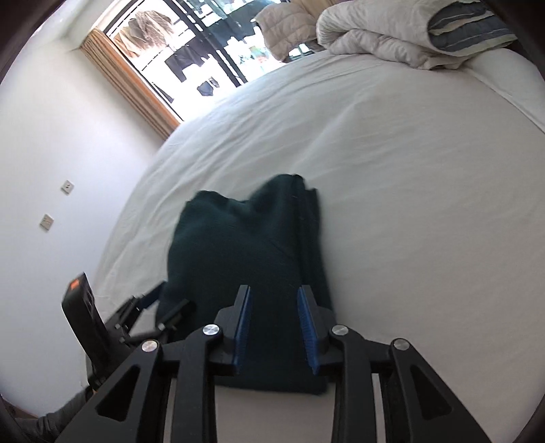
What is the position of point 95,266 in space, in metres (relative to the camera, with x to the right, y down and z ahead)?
(-1.281, 0.216, 1.099)

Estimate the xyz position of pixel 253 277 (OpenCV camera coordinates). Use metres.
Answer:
(-0.020, 0.042, 0.208)

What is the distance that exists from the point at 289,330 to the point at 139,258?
431mm

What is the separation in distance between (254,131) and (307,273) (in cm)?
43.9

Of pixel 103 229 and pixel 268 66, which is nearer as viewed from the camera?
pixel 103 229

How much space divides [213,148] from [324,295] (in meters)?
0.558

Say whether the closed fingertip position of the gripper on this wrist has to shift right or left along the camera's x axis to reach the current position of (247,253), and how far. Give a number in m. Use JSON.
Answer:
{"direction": "left", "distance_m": 0.029}

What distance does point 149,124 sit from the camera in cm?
187.8

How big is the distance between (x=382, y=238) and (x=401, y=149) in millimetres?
162

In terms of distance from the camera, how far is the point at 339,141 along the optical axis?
323 mm

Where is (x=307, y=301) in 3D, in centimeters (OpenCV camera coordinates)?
(1.8, 3.3, 10.1)

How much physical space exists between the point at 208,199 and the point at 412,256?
0.288m

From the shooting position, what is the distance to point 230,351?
70 millimetres

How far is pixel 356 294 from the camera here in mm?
185

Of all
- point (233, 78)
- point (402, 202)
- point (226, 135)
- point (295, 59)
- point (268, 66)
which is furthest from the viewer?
point (268, 66)

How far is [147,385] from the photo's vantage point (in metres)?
0.046

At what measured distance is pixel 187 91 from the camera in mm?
2766

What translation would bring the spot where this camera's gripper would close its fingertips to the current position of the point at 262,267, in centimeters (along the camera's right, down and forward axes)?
(-1.1, -0.5, 8.2)

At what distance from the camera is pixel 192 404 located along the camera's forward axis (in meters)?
0.042

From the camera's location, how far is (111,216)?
1332mm

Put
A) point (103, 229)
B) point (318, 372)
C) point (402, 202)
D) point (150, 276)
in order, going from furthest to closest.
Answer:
point (103, 229) → point (150, 276) → point (402, 202) → point (318, 372)

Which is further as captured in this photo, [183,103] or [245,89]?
[183,103]

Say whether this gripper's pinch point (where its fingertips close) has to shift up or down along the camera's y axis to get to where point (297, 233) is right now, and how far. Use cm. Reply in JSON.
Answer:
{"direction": "up", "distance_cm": 4.0}

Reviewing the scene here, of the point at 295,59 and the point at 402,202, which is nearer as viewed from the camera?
the point at 402,202

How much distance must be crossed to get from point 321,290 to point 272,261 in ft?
0.190

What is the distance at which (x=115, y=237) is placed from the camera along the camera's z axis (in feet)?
2.032

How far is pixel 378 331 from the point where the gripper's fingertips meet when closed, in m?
0.108
